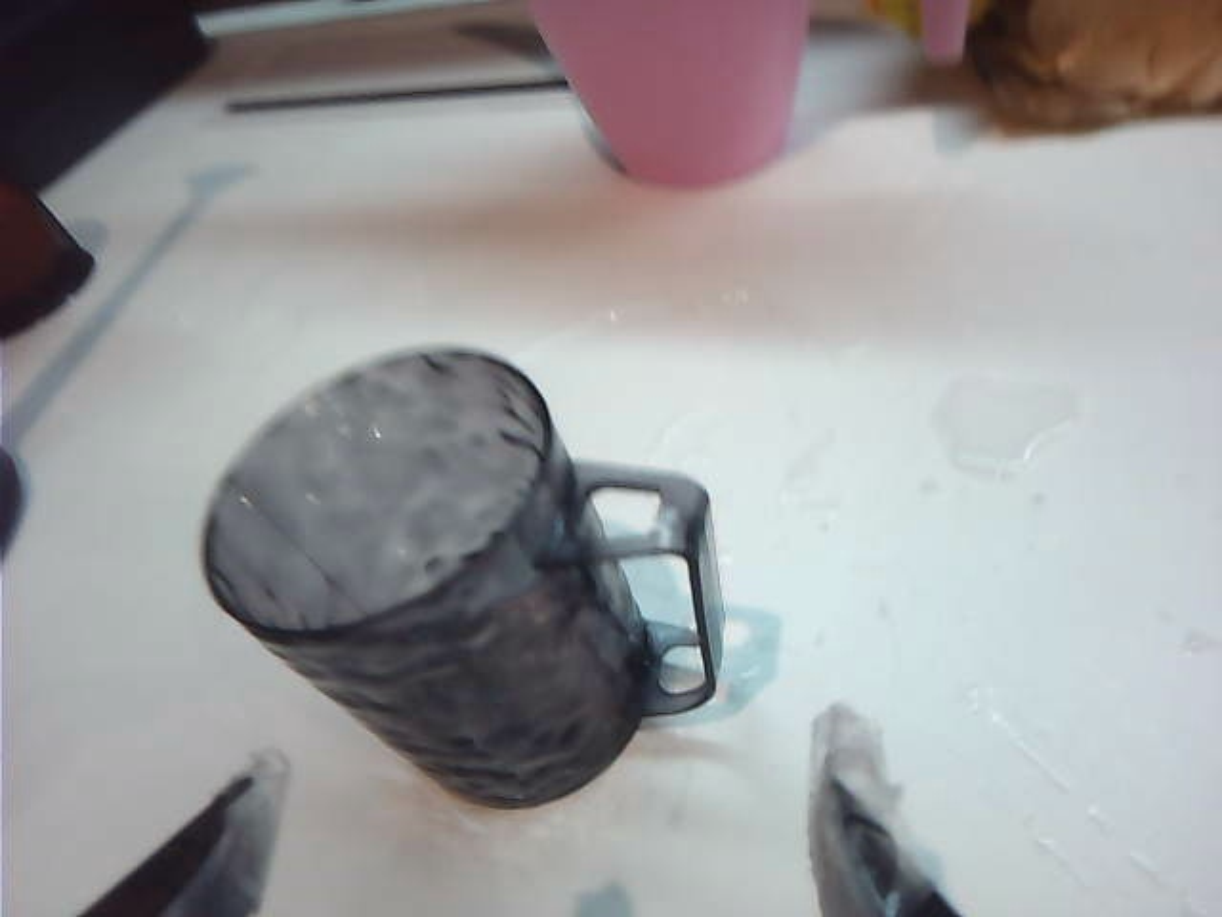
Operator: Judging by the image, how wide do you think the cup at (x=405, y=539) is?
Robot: 7.2 centimeters
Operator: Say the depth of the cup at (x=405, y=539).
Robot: 22.3 centimeters
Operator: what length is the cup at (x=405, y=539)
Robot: 12.4 centimeters
